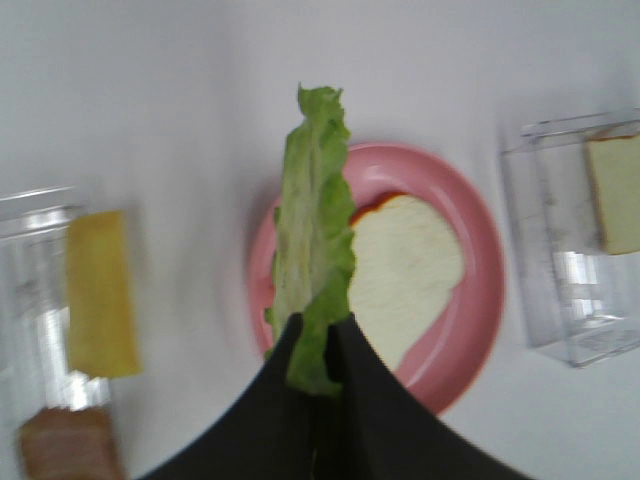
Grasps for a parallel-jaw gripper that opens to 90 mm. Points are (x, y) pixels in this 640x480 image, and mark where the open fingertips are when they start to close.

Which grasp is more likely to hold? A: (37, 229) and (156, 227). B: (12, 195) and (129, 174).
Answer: A

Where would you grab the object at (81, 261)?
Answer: [[50, 301], [153, 285]]

